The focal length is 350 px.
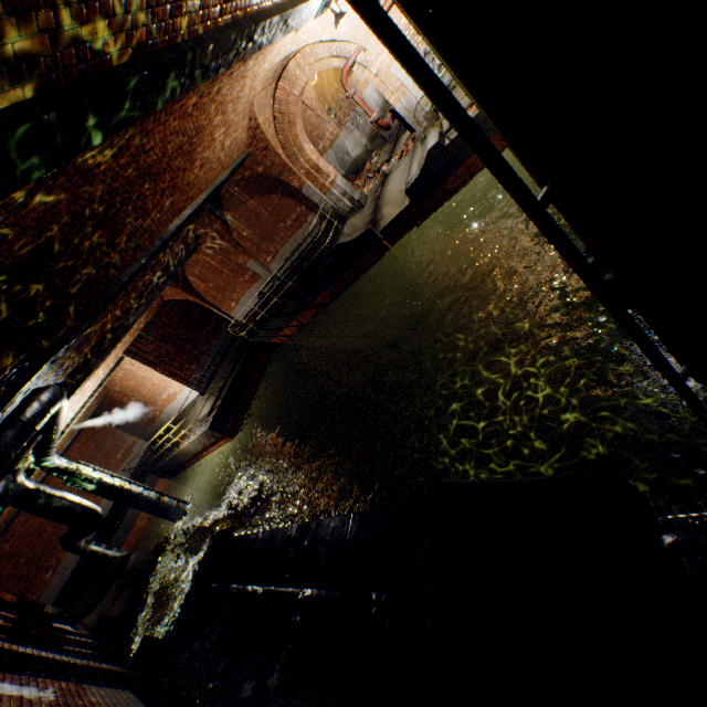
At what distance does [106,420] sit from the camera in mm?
22531

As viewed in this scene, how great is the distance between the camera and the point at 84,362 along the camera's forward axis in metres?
10.3

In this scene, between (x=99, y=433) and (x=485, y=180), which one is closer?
(x=485, y=180)

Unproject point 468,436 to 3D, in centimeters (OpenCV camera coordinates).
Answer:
(349, 252, 1070)

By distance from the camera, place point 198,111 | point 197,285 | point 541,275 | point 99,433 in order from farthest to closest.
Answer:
point 99,433 > point 197,285 > point 541,275 > point 198,111

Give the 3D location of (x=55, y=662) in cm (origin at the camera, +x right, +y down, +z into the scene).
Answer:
(-399, 414, 474)

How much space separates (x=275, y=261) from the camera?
16766 mm

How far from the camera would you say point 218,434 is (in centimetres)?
1510

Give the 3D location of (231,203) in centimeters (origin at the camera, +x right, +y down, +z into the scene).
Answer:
(-515, -632, 1492)

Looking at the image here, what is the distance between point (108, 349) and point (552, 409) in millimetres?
13141

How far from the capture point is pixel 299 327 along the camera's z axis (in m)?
16.6

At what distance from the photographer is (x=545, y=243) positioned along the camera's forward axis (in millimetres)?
11188

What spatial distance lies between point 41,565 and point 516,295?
26.3m

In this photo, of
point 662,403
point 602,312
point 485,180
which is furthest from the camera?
point 485,180

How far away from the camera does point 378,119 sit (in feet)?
37.7

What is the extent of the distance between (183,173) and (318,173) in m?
6.46

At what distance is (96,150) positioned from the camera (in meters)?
3.91

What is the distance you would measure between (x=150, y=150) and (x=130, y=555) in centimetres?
1412

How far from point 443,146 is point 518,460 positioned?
339 inches

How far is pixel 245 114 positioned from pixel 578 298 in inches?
426

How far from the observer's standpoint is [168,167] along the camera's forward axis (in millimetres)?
7074

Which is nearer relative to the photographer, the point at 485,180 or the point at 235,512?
the point at 485,180
